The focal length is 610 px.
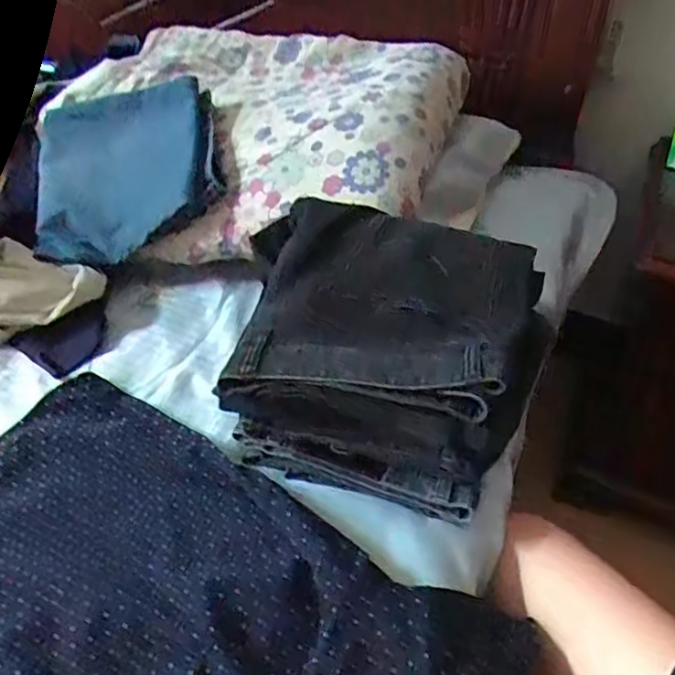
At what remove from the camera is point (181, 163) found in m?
0.718

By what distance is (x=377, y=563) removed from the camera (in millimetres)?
472

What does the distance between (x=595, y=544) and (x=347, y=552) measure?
827 millimetres

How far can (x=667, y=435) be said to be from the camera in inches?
36.02

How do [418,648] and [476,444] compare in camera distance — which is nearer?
[418,648]

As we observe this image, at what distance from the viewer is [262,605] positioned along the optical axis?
449 mm

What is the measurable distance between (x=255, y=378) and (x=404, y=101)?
42.5cm

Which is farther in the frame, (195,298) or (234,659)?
(195,298)

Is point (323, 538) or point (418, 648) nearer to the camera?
point (418, 648)

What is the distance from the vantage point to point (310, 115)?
2.402 ft

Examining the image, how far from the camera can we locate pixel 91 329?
69.1 centimetres

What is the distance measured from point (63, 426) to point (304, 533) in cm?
26.8

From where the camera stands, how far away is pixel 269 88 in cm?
82.0

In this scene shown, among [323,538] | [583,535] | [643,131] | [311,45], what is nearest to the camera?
[323,538]

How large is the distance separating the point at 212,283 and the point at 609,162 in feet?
2.714

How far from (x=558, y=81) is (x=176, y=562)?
0.839 metres

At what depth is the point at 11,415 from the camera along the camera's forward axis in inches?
23.46

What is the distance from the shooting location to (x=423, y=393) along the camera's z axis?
0.474 m

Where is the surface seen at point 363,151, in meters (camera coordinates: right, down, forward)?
(0.029, -0.208, 0.682)

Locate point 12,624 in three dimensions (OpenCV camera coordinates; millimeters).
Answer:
(-231, 204, 434)

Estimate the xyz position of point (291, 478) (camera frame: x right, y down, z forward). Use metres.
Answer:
(-0.041, 0.125, 0.538)

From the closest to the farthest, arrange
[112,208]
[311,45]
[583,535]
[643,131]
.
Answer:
[112,208] → [311,45] → [643,131] → [583,535]

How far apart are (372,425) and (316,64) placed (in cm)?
57.2
